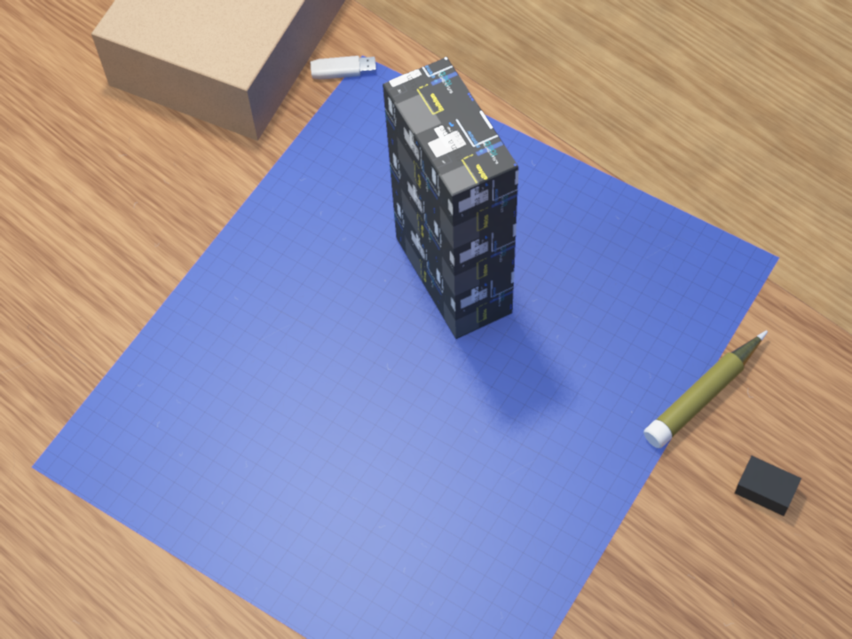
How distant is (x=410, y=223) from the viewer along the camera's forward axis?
999mm

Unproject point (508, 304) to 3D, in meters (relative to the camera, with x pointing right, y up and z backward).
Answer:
(0.056, 0.010, -1.018)

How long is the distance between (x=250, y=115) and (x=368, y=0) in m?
0.932

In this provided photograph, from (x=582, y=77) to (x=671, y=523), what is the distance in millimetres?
1040

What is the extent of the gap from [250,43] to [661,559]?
0.458 metres

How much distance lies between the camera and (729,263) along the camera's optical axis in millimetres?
1046

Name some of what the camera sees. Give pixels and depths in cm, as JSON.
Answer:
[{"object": "box", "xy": [452, 195], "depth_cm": 86.8}, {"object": "block", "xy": [768, 485], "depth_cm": 95.0}]

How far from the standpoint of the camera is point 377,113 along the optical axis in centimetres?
111.6

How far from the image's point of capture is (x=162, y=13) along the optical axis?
1.089m

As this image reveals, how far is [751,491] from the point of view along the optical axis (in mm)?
950

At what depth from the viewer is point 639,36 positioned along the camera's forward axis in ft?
6.330

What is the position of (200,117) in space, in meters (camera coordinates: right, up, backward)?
(-0.166, 0.149, -1.115)

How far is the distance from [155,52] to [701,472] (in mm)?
477

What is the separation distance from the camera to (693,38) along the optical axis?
1925 mm

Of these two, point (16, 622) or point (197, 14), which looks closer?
point (16, 622)

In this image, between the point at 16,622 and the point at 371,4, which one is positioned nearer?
the point at 16,622

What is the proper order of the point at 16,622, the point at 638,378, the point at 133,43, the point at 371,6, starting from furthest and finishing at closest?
the point at 371,6 → the point at 133,43 → the point at 638,378 → the point at 16,622

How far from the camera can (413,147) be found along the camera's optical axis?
35.64 inches
